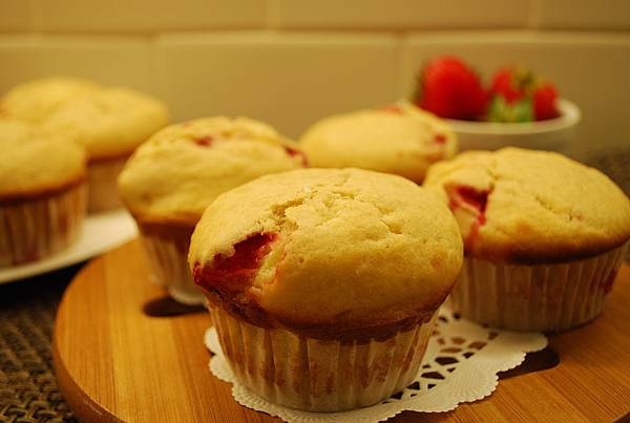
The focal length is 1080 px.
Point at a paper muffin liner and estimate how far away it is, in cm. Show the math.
Pixel: (319, 364)
Edges: (227, 358), (416, 371)
Apparent size = sqrt((416 - 227)^2 + (371 - 358)^2) = 189 px
Real size ≈ 6.4 cm
Depth = focal length * real size / apparent size = 1080 * 6.4 / 189 = 36.6 cm
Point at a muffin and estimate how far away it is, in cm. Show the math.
Pixel: (324, 282)
Edges: (209, 303), (461, 259)
Apparent size = sqrt((461 - 209)^2 + (303 - 259)^2) = 256 px
Real size ≈ 8.5 cm
Depth = focal length * real size / apparent size = 1080 * 8.5 / 256 = 35.9 cm
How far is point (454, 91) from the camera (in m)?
0.52
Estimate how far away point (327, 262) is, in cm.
34.7
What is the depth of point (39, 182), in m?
0.46
